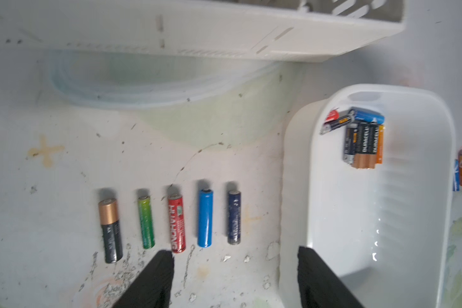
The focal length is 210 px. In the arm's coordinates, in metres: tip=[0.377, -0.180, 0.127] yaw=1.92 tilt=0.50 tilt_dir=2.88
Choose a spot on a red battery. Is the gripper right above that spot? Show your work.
Red battery: at (175, 200)
Spot straight below the gripper: (199, 176)
Offset right in the image ≈ -0.024 m
Offset up in the image ≈ -0.015 m
Image right, in the arm's axes = (cos(yaw), sin(yaw)) = (cos(1.92), sin(1.92)) = (-0.342, 0.940)
Image up, in the arm's axes = (-sin(yaw), cos(yaw)) = (-0.940, -0.342)
Move = offset right × image right + offset up × image up = -0.024 × (-0.342, 0.940) + (-0.015) × (-0.940, -0.342) = (0.022, -0.017) m
New position = tip + move = (0.377, -0.180) + (0.022, -0.017) = (0.399, -0.197) m
Distance to move = √(0.022² + (-0.017)²) = 0.028 m
Lined up (within 0.02 m)? 0.028 ≥ 0.02, so no
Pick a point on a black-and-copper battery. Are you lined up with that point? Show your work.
Black-and-copper battery: at (107, 206)
Spot straight below the gripper: (199, 176)
Offset right in the image ≈ -0.077 m
Offset up in the image ≈ -0.015 m
Image right, in the arm's axes = (cos(yaw), sin(yaw)) = (cos(1.92), sin(1.92)) = (-0.342, 0.940)
Image up, in the arm's axes = (-sin(yaw), cos(yaw)) = (-0.940, -0.342)
Move = offset right × image right + offset up × image up = -0.077 × (-0.342, 0.940) + (-0.015) × (-0.940, -0.342) = (0.040, -0.067) m
New position = tip + move = (0.377, -0.180) + (0.040, -0.067) = (0.417, -0.247) m
Distance to move = √(0.040² + (-0.067)²) = 0.078 m
Lined up (within 0.02 m)? 0.078 ≥ 0.02, so no
